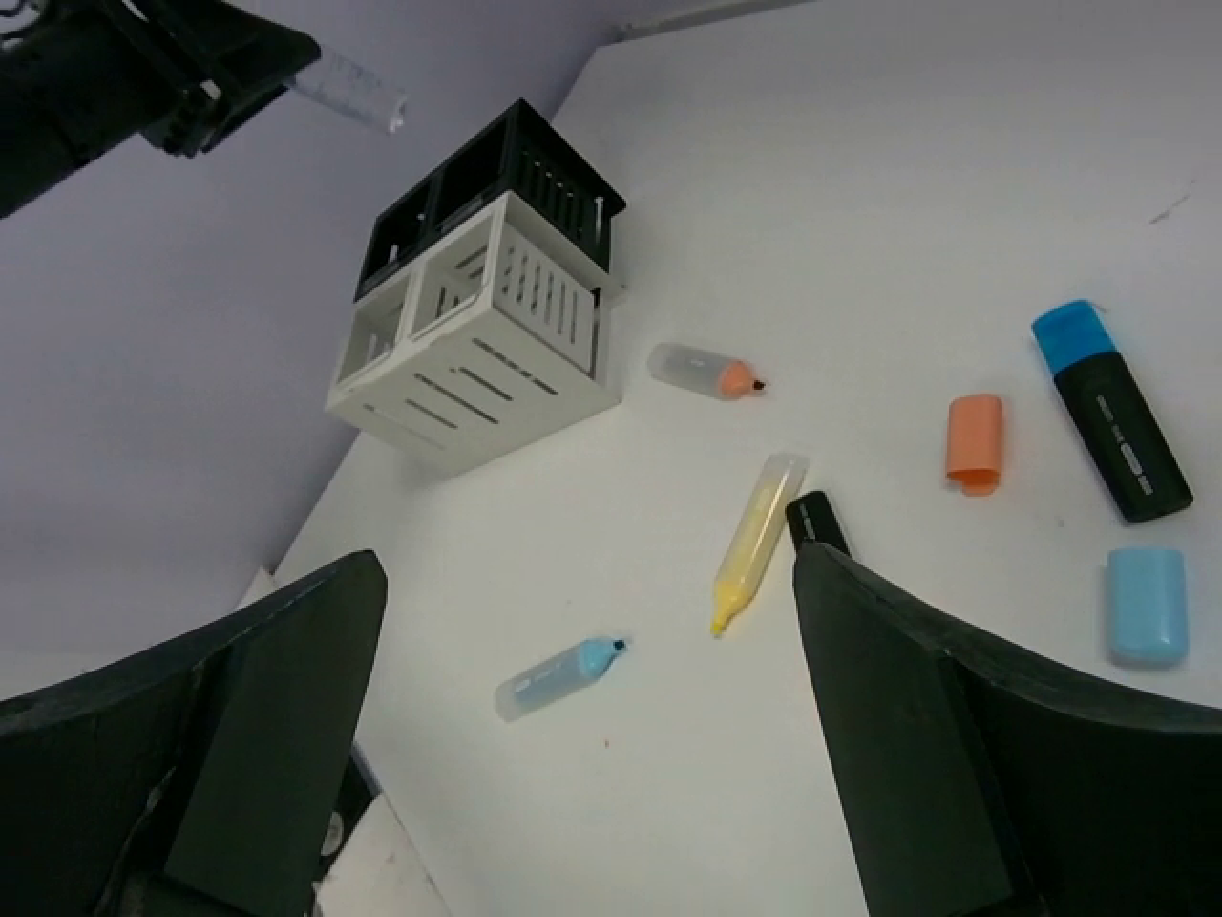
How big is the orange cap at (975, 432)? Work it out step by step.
Actual size ~ 4.6 cm
Opposite edges: (971, 495), (978, 394)
Size in pixels = sqrt((978 - 971)**2 + (495 - 394)**2) = 101 px
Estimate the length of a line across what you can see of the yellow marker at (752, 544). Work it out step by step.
Actual size ~ 10.5 cm
Opposite edges: (714, 635), (791, 455)
Size in pixels = sqrt((791 - 714)**2 + (635 - 455)**2) = 196 px
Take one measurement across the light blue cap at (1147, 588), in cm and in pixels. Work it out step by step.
Actual size ~ 4.3 cm
Opposite edges: (1146, 547), (1150, 665)
Size in pixels = sqrt((1150 - 1146)**2 + (665 - 547)**2) = 118 px
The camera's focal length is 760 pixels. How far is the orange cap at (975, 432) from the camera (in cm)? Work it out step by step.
Depth = focal length * actual size / size in pixels = 760 * 4.6 / 101 = 34.6 cm
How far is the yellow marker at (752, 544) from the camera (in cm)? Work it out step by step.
Depth = focal length * actual size / size in pixels = 760 * 10.5 / 196 = 40.7 cm
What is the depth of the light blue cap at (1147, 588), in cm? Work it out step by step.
Depth = focal length * actual size / size in pixels = 760 * 4.3 / 118 = 27.7 cm
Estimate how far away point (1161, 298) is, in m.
0.327
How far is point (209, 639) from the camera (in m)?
0.096
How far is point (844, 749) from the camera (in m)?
0.118
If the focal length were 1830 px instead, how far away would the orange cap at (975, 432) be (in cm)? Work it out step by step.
Depth = focal length * actual size / size in pixels = 1830 * 4.6 / 101 = 83.3 cm
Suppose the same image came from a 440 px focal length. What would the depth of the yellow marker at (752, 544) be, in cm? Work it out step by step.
Depth = focal length * actual size / size in pixels = 440 * 10.5 / 196 = 23.6 cm
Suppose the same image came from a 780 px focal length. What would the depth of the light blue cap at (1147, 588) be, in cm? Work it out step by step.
Depth = focal length * actual size / size in pixels = 780 * 4.3 / 118 = 28.4 cm
